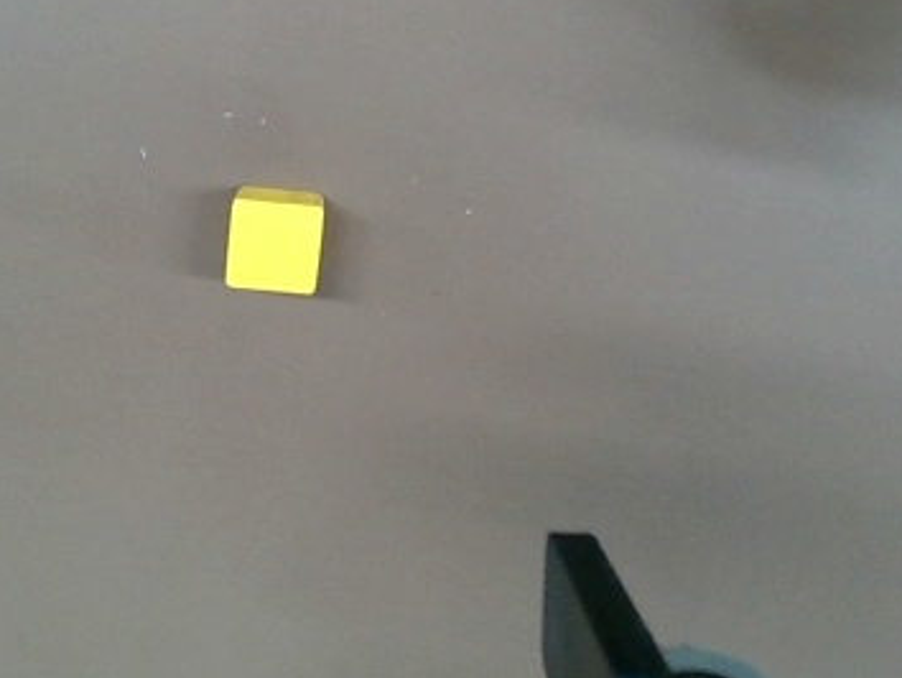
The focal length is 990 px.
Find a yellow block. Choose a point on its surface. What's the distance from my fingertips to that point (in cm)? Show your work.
Where the fingertips would meet: pixel (265, 556), depth ≈ 16.4 cm
Yellow block: pixel (276, 230), depth ≈ 53.3 cm
Ahead = object depth - fingertip depth = 53.3 - 16.4 = 36.9 cm
Right of the fingertips ≈ -1.8 cm
Down from the fingertips ≈ -4.2 cm
Total distance = sqrt(ahead^2 + right^2 + down^2) = sqrt(36.9^2 + (-1.8)^2 + (-4.2)^2) = 37.2 cm
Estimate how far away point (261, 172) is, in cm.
57.7
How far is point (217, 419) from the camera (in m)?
0.602
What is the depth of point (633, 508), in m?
0.612
